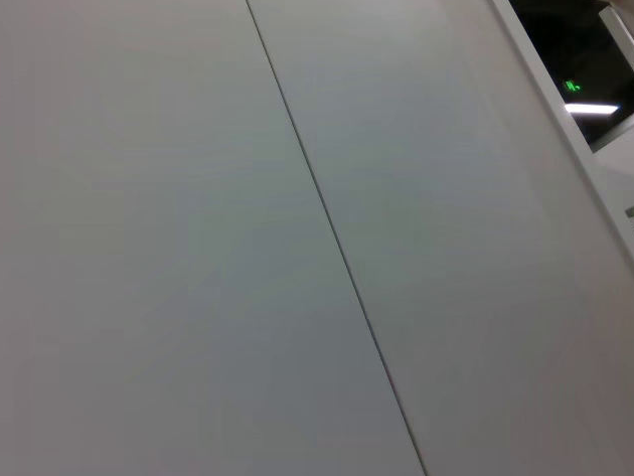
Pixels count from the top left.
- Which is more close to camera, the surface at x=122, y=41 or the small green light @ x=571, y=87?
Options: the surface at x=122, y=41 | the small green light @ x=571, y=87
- the surface at x=122, y=41
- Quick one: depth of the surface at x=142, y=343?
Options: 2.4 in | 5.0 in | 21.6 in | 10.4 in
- 21.6 in
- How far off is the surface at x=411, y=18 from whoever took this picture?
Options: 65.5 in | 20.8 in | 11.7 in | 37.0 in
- 37.0 in
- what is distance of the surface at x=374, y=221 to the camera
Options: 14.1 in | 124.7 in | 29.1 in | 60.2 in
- 29.1 in
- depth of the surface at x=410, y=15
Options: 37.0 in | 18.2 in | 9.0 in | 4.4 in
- 37.0 in
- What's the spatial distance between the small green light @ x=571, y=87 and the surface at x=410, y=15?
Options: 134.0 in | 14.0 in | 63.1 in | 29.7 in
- 134.0 in
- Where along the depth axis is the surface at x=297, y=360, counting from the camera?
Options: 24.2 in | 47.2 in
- 24.2 in
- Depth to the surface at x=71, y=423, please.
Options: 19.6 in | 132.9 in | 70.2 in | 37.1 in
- 19.6 in
